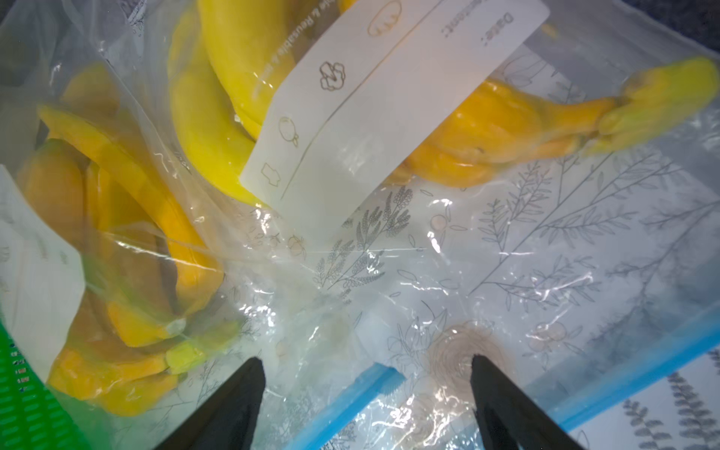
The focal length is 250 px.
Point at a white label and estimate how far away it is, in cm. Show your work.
Location: (403, 57)
Opposite edges: (328, 30), (430, 131)
Span in pixels = √((430 - 328)² + (131 - 30)²) = 144 px
Real span ≈ 5.6 cm
Distance from the camera = focal length × real span / span in pixels = 250 × 5.6 / 144 = 9.7 cm
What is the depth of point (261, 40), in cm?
10.6
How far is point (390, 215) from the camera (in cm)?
16.1
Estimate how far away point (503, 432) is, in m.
0.078
